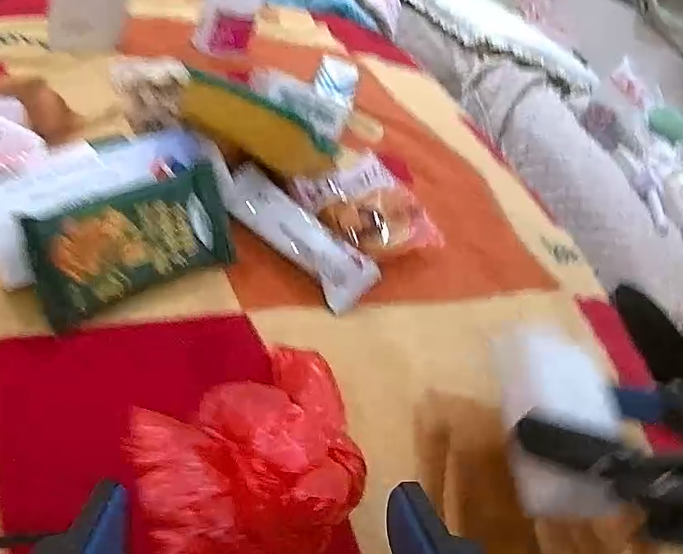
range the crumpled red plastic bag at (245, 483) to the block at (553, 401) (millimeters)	133
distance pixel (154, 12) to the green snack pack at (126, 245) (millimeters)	345
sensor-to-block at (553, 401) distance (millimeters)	193
